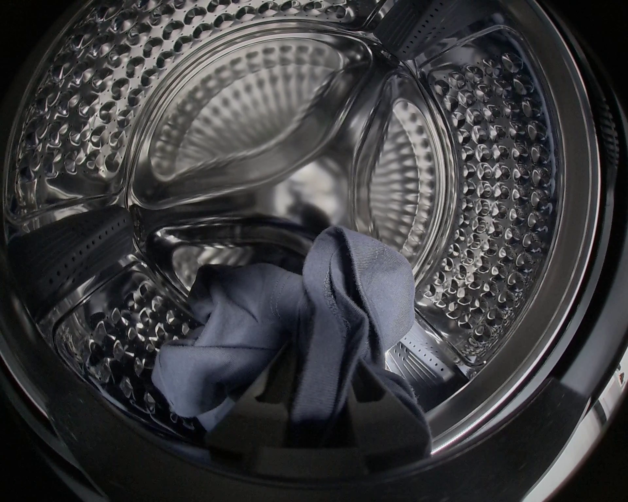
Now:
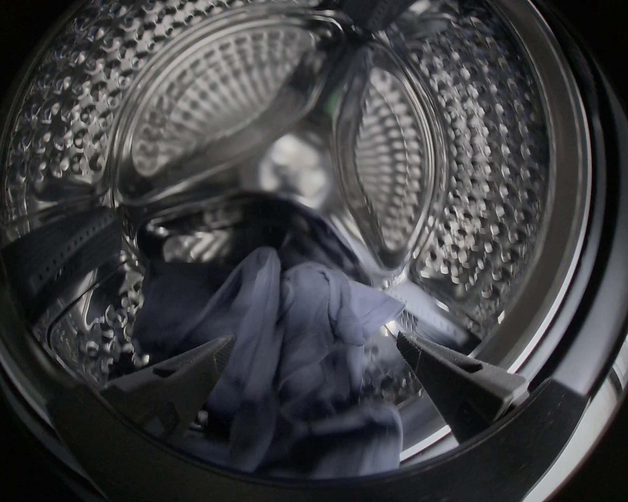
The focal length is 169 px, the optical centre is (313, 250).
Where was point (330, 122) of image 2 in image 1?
[351, 148]
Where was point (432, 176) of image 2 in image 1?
[440, 208]
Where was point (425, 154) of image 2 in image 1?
[436, 186]
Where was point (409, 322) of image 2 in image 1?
[402, 353]
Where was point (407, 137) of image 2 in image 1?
[421, 167]
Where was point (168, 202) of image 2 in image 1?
[182, 210]
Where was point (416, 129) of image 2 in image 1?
[431, 161]
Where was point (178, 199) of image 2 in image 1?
[191, 209]
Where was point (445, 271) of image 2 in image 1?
[442, 304]
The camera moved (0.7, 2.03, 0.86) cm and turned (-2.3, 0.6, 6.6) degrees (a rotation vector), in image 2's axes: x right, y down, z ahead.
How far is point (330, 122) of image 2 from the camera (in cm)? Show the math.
Same point in image 1: (351, 148)
Lens distortion: too large to triangulate
Depth ≈ 15.9 cm
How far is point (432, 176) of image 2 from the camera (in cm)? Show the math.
Same point in image 1: (440, 208)
Lens distortion: too large to triangulate
Depth ≈ 24.8 cm
